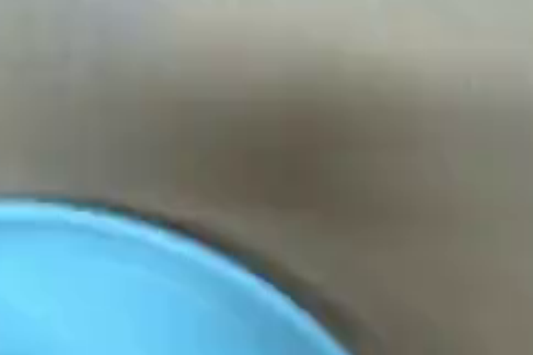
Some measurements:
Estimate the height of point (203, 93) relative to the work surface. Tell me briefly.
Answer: Measured up from the work surface, point (203, 93) is at 0.0 centimetres.
